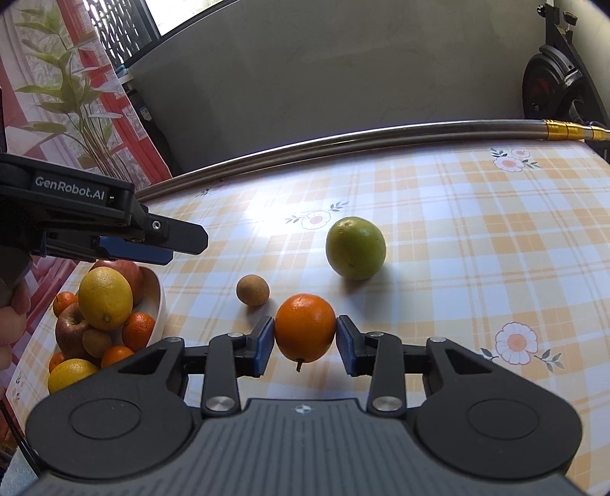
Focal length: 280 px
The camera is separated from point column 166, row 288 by twenty-nine centimetres.
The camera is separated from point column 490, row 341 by fourteen centimetres.
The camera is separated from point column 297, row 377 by eighteen centimetres.
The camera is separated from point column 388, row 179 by thirty-one centimetres.
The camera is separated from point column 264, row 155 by forty-three centimetres.
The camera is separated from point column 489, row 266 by eighteen centimetres.
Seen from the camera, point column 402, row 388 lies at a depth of six centimetres.
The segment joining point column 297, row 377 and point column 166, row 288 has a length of twenty centimetres.
